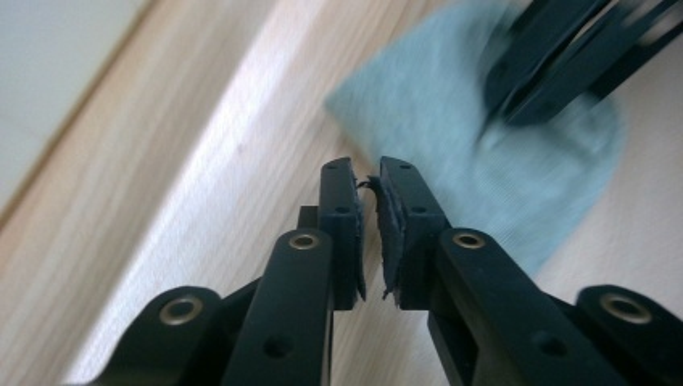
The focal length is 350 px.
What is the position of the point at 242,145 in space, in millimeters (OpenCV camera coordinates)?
(-35, -17, 123)

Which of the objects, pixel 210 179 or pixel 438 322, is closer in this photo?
pixel 438 322

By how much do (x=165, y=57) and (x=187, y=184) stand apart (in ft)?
0.173

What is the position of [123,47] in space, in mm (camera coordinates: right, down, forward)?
(-83, -56, 132)

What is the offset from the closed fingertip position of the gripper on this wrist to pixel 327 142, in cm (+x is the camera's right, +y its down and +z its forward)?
(-1.5, -2.0, 1.2)

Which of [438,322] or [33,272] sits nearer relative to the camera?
[438,322]

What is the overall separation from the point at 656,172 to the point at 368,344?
0.119m

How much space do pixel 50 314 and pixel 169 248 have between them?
4.0 cm

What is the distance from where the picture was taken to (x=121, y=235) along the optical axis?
0.114 meters

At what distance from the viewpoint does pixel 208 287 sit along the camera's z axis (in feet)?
0.363

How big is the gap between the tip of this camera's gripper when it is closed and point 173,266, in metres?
0.068

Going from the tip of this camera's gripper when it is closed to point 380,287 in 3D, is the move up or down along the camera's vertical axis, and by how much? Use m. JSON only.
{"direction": "down", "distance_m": 0.028}

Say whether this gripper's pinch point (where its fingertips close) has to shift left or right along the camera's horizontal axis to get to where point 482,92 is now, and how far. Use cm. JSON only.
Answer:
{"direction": "right", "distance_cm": 3.1}

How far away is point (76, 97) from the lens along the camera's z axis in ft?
0.396

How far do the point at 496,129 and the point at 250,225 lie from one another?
0.276 ft

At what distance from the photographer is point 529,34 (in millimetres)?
90

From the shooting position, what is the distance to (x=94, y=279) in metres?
0.110

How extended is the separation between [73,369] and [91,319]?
0.047ft

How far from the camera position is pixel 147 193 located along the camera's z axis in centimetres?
11.8

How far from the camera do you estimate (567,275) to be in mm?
112

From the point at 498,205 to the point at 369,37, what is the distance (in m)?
0.080

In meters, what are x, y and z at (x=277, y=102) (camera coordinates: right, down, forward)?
(-0.023, -0.034, 0.128)

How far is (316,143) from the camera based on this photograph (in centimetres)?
12.4

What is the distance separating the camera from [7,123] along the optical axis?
104mm
